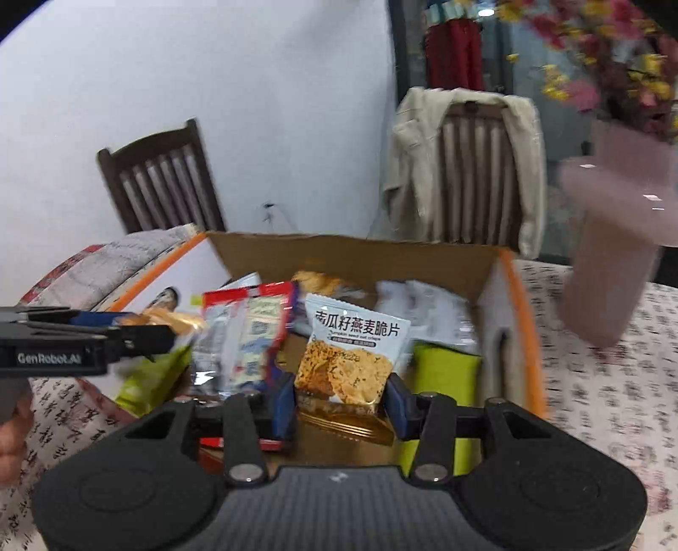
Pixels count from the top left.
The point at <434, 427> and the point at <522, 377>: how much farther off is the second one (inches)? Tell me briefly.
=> About 2.7 inches.
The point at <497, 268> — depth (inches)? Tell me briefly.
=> 9.2 inches, roughly.
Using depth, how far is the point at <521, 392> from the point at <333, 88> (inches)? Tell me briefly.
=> It comes to 62.1 inches.
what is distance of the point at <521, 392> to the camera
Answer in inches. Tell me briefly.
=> It's 5.5 inches away.
